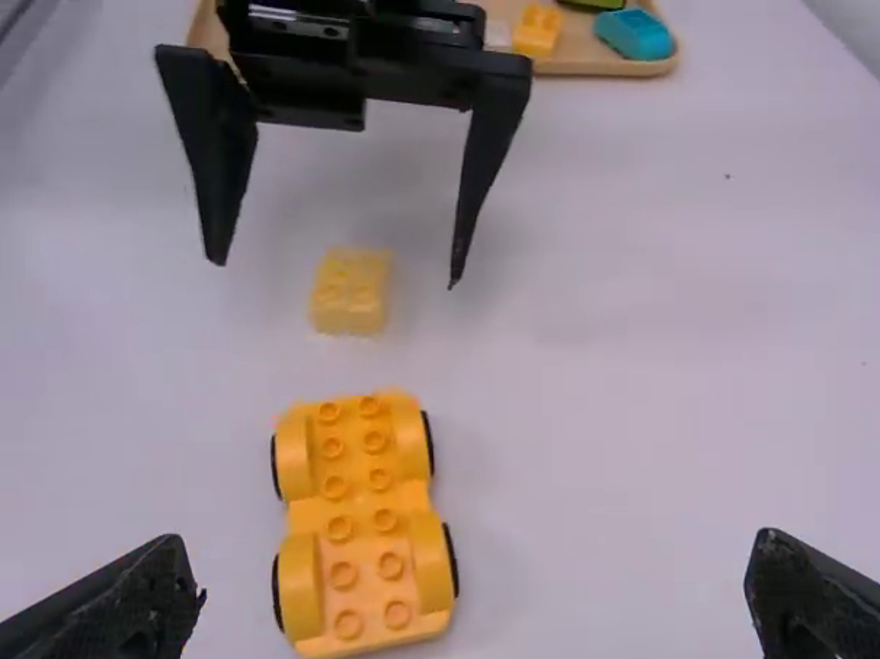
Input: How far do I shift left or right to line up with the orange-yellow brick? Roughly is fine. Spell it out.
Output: five centimetres right
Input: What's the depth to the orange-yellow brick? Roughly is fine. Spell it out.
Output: forty-four centimetres
